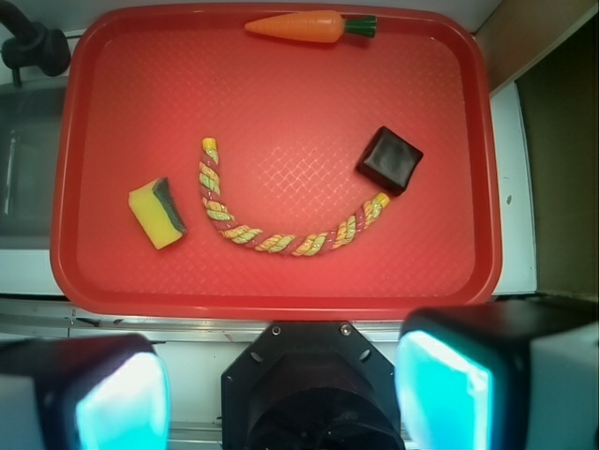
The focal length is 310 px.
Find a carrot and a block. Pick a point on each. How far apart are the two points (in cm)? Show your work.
Carrot: pixel (309, 24), depth ≈ 29.3 cm
Block: pixel (389, 159), depth ≈ 27.5 cm
Gap across the image ≈ 15.4 cm
Depth gap = 29.3 − 27.5 = 1.8 cm
Distance = √(gap across the image² + depth gap²) = √(15.4² + 1.8²) = 15.5 cm
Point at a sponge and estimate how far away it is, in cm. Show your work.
Location: (157, 212)
Opposite edges: (145, 186), (173, 242)
Apparent size = √((173 − 145)² + (242 − 186)²) = 63 px
Actual size ≈ 5.3 cm
Depth = focal length × actual size / apparent size = 310 × 5.3 / 63 = 26.1 cm
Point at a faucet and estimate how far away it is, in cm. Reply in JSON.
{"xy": [33, 48], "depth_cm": 27.6}
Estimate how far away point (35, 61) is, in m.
0.286
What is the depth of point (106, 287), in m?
0.280
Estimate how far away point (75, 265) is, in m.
0.278
